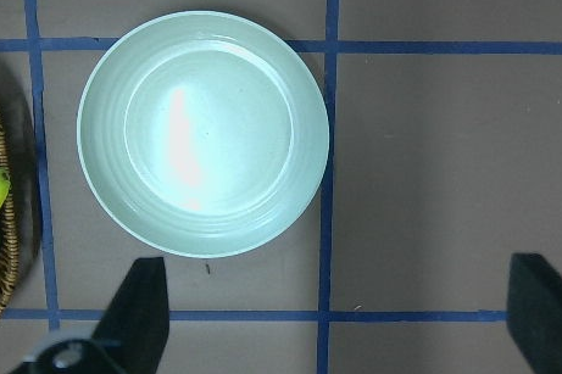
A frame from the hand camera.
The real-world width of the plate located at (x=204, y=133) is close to 19.5 centimetres.
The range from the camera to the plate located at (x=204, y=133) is 46.4 centimetres.
